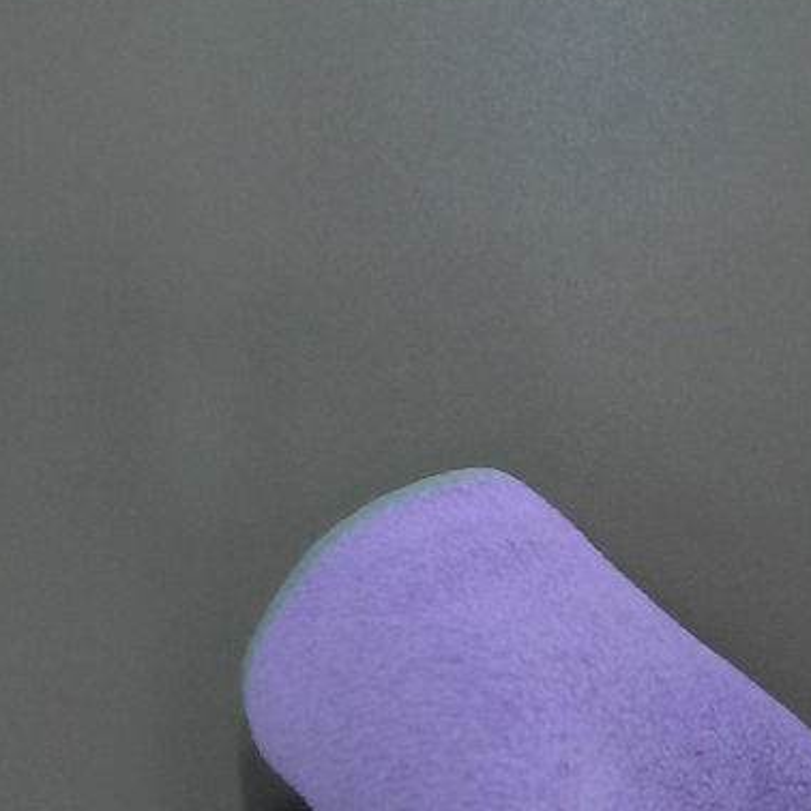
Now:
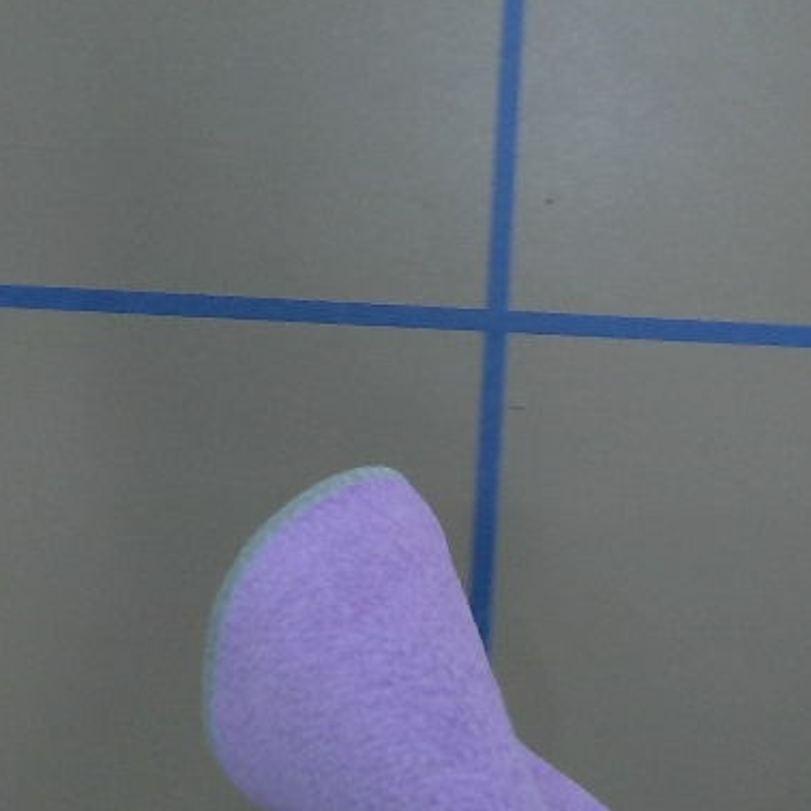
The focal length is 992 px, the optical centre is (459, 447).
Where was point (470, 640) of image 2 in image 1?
moved
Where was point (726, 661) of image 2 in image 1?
out of view
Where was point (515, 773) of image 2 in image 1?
moved
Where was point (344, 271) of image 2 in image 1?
out of view
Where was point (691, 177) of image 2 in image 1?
out of view
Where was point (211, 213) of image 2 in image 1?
out of view
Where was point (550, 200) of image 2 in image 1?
out of view
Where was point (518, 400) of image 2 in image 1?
out of view
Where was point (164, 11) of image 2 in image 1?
out of view
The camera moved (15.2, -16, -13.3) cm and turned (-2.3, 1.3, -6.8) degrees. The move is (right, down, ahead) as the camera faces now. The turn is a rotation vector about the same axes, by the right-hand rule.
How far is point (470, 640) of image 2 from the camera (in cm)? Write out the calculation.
In image 1: it moved, so can't triangulate
Depth ≈ 22.8 cm
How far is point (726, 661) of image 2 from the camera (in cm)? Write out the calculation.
In image 1: out of view, so can't triangulate
Depth ≈ 41.5 cm
